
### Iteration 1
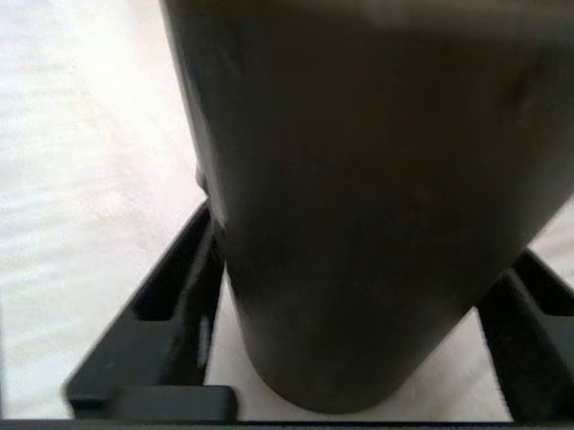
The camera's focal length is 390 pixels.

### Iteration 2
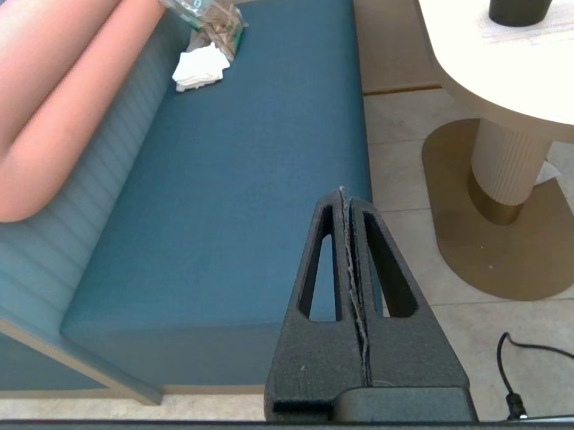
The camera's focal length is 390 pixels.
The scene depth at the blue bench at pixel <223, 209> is 716 millimetres.
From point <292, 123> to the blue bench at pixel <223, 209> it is 257 millimetres.
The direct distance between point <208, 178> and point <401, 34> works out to 1017 millimetres.
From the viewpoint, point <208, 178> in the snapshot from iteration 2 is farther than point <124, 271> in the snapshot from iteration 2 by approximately 106 millimetres.
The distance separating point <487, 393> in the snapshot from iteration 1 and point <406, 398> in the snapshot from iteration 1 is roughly 28 millimetres.
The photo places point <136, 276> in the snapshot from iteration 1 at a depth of 160 millimetres.
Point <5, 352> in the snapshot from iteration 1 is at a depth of 135 millimetres.
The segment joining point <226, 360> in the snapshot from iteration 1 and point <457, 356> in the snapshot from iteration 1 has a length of 82 millimetres.
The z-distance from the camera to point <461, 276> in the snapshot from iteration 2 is 988 millimetres.
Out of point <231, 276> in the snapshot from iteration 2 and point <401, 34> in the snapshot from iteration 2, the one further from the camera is point <401, 34> in the snapshot from iteration 2.
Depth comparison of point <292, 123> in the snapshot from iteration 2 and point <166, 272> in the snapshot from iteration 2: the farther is point <292, 123> in the snapshot from iteration 2.
